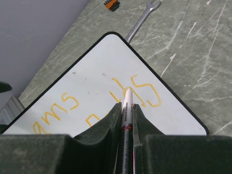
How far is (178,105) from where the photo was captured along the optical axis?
0.312 metres

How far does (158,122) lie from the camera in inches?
12.44

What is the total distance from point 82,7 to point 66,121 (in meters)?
0.617

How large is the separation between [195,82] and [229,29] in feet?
0.537

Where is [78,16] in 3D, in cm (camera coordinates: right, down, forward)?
(-16.4, -31.3, 73.4)

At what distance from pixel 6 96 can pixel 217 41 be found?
0.816 m

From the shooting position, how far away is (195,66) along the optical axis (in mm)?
386

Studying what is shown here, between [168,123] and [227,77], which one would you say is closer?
[168,123]

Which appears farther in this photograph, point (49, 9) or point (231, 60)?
point (49, 9)

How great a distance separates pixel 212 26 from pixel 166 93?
0.248 metres

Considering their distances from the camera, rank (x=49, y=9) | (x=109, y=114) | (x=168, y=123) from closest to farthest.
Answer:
(x=109, y=114) < (x=168, y=123) < (x=49, y=9)

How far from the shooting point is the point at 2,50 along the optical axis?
0.646 meters

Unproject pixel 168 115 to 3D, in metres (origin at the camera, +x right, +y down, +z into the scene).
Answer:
(0.106, 0.056, 0.314)

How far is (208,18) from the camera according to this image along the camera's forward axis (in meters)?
0.415

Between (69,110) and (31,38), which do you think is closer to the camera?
(69,110)

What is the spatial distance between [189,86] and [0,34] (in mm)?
666

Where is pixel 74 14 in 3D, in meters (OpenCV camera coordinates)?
(-0.190, -0.333, 0.760)

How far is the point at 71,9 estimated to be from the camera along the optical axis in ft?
2.443

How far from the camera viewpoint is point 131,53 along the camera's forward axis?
0.331 m

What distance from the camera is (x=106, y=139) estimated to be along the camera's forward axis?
0.073 m

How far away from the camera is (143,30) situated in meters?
0.515

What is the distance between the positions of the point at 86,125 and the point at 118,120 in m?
0.244

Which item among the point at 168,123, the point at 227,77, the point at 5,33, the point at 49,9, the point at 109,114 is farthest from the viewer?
the point at 49,9
